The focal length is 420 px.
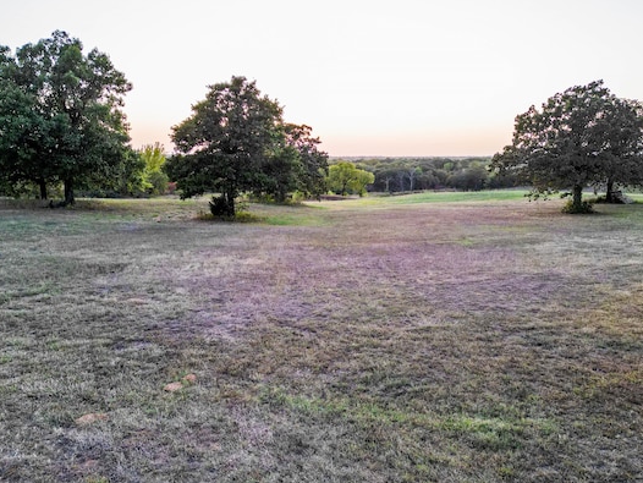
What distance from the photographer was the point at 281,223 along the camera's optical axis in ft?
58.0

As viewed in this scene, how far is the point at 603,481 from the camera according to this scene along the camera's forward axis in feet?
6.90

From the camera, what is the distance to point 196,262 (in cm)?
802

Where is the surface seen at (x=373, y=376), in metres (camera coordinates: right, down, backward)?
(0.41, 1.06, -3.30)

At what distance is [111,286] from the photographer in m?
6.09

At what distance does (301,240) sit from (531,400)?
8.89 metres

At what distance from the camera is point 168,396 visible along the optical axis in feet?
9.94

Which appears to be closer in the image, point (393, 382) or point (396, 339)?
point (393, 382)

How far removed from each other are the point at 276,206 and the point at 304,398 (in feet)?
82.2

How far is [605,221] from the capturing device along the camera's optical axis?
581 inches

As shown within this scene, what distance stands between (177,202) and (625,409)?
973 inches

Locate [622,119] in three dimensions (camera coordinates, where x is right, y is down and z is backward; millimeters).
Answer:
(13007, -5274, -17459)

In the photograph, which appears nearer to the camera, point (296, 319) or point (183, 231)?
point (296, 319)

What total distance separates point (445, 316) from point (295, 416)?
2.51m

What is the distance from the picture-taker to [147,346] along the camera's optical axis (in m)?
3.95

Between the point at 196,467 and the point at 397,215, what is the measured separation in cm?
1849

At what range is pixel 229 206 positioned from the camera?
18.5 metres

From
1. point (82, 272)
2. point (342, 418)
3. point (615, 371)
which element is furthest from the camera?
point (82, 272)

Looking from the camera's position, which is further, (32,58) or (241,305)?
(32,58)

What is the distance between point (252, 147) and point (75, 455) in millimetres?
15416

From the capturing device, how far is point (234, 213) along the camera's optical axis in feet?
60.9

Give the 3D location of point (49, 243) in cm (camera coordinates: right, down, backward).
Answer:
(-619, 5, -978)

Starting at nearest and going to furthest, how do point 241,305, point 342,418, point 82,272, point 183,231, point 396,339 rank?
point 342,418, point 396,339, point 241,305, point 82,272, point 183,231
